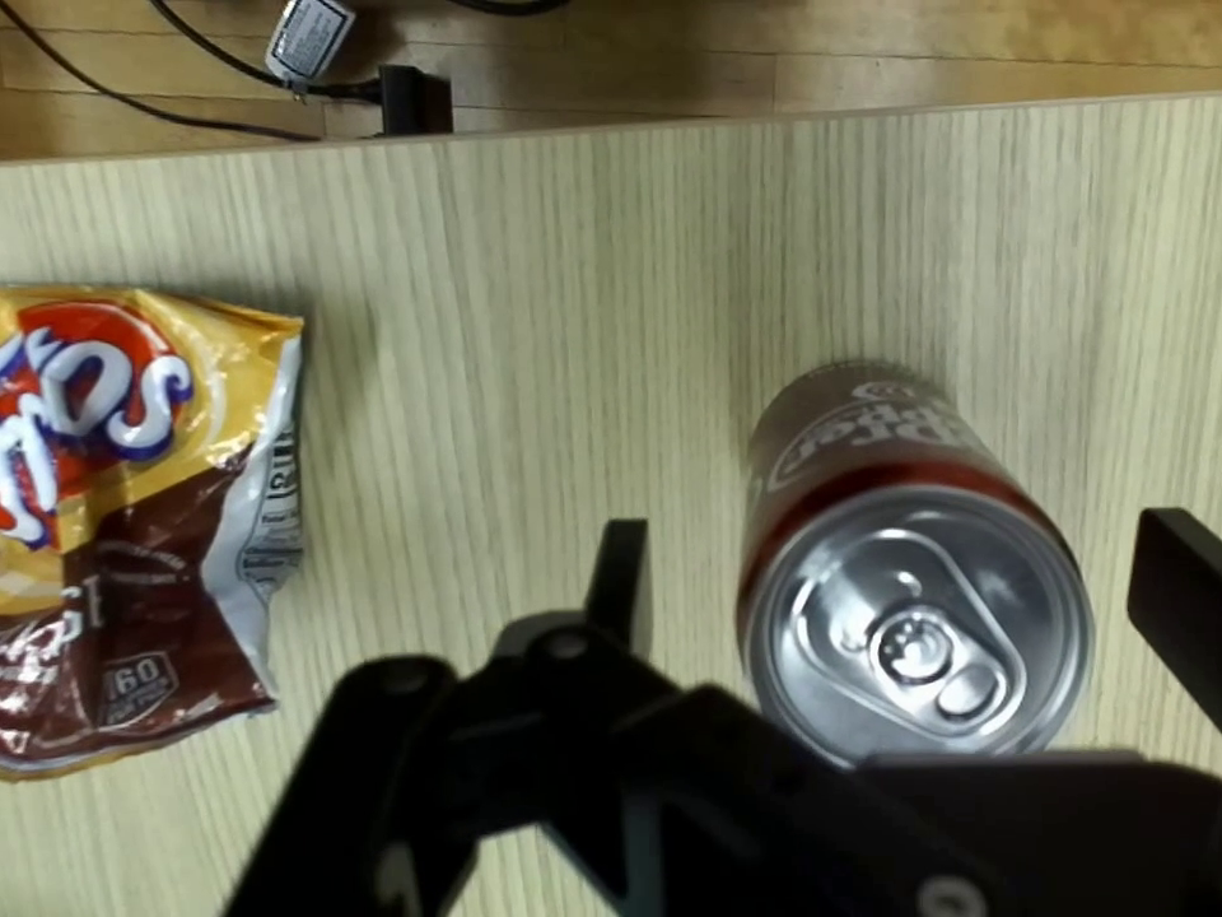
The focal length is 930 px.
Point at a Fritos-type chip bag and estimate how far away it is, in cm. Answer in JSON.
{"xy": [96, 399], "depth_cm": 22.2}
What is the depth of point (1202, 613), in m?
0.137
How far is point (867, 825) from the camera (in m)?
0.076
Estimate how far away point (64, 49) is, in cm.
93.5
